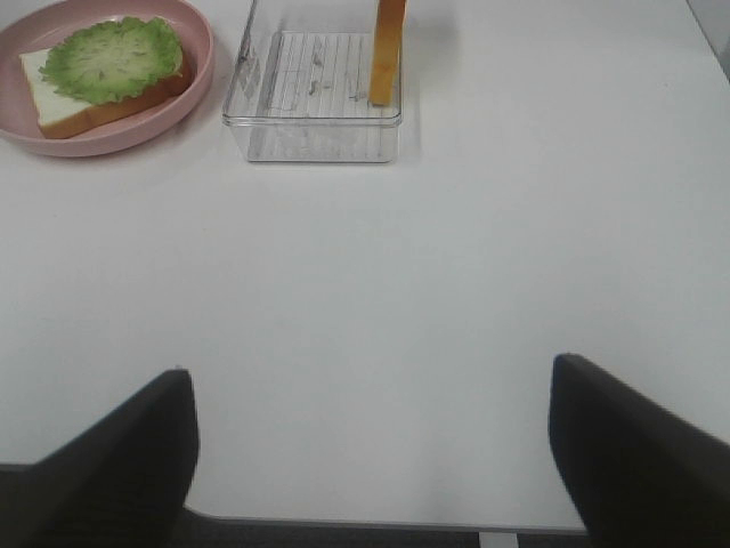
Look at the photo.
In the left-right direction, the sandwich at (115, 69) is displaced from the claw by 19.6 centimetres left.
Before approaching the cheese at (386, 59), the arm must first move 2.4 centimetres right and 5.5 centimetres up.
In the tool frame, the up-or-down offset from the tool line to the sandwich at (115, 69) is 4.6 centimetres up.
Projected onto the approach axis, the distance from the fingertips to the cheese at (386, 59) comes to 36.6 centimetres.
